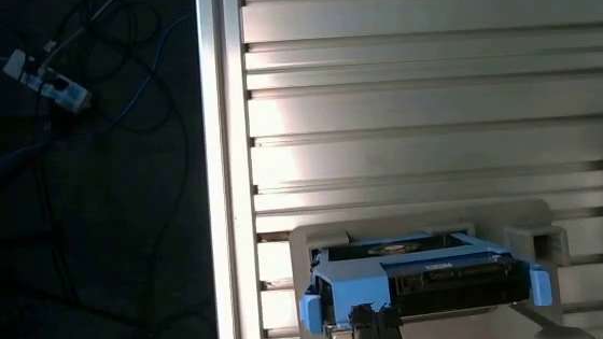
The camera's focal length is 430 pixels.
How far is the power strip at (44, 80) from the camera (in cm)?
113.0
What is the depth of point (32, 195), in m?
1.140
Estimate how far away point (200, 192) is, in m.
1.167
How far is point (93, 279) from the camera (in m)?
1.145
